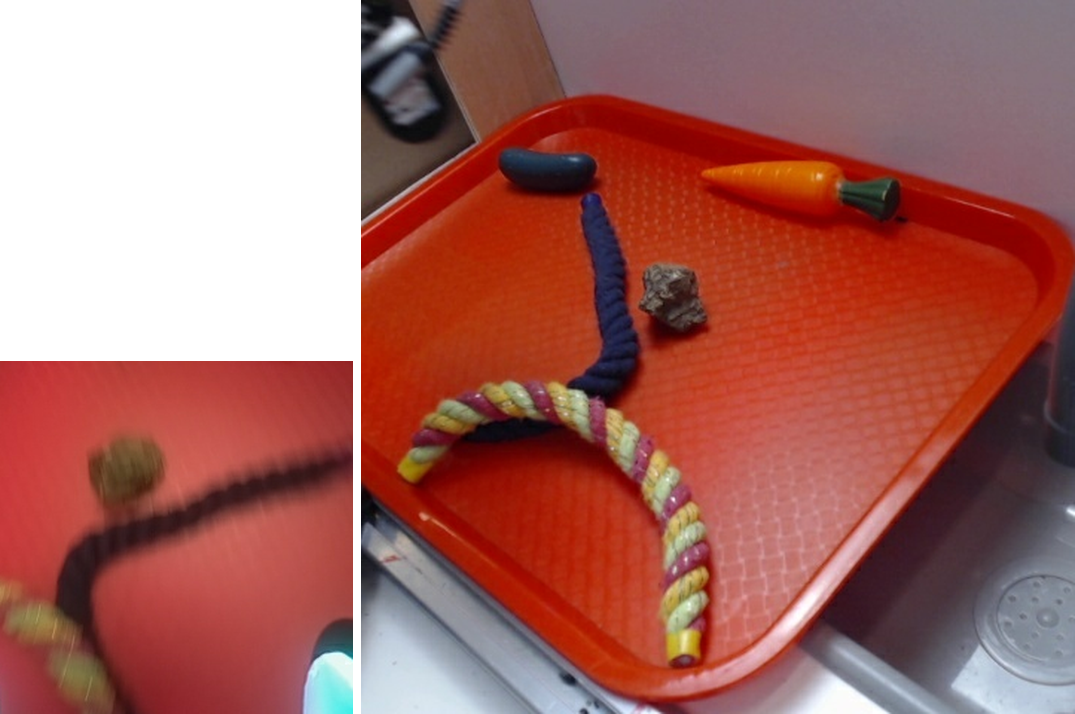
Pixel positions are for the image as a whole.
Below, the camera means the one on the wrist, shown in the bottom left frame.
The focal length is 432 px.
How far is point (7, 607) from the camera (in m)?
0.20
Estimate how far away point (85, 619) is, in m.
0.21
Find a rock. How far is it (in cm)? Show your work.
Location: (127, 467)
Edge pixels: (109, 443), (144, 495)
Apparent size = sqrt((144 - 109)**2 + (495 - 443)**2) = 63 px
True size ~ 3.3 cm
Depth = focal length * true size / apparent size = 432 * 3.3 / 63 = 22.6 cm
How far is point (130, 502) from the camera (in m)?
0.23
